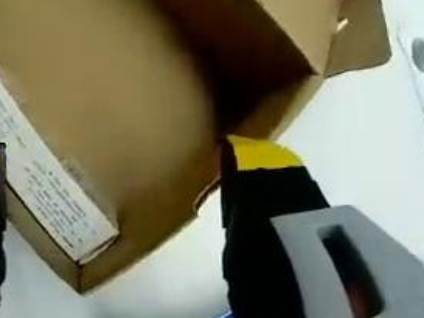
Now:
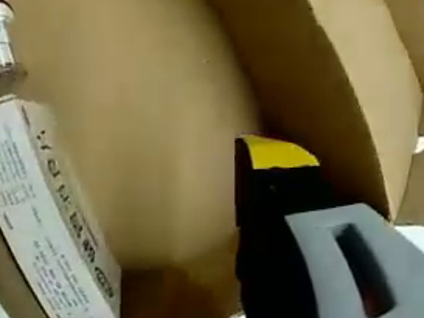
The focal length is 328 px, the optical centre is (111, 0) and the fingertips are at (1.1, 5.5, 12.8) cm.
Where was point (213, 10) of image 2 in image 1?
out of view
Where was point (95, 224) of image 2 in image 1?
[77, 166]
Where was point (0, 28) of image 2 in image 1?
out of view
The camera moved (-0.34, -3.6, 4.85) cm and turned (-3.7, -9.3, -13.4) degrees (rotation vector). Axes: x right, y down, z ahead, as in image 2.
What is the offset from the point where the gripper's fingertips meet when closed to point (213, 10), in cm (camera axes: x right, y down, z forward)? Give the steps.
Same point in image 1: out of view, so can't triangulate
Depth by eye: about 20.3 cm
Right of the camera: about 6.5 cm
Down from the camera: about 0.6 cm
Offset = (right, down, depth) - fingertips = (6.5, 0.6, 20.3) - (1.1, 5.5, 12.8) = (5.4, -4.9, 7.5) cm
If I closed now, would that point be between the fingertips? no
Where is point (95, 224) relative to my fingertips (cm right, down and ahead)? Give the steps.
Same point in image 1: (77, 166)
Lens distortion: too large to triangulate
Depth by eye: about 14.9 cm
Right of the camera: about -0.9 cm
Down from the camera: about 12.2 cm
Offset = (right, down, depth) - fingertips = (-0.9, 12.2, 14.9) - (1.1, 5.5, 12.8) = (-2.0, 6.7, 2.1) cm
If I closed now, would that point be between the fingertips? no
